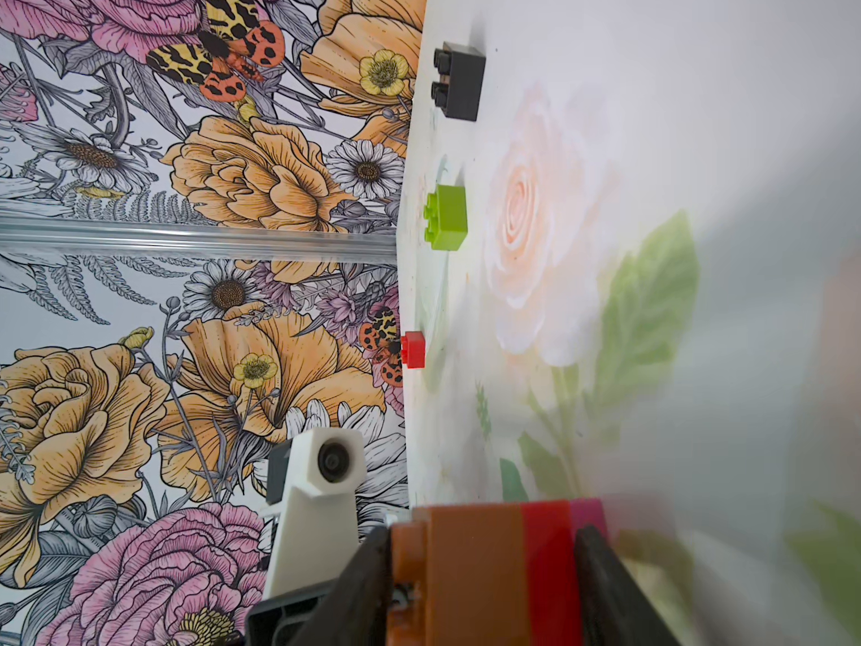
Question: Does the hand's line of travel pass the lime-green brick at a distance of 0.86 inches or less?
Answer: no

Question: What's the depth to the lime-green brick, in inches? Leave out the unit.
Answer: 10.0

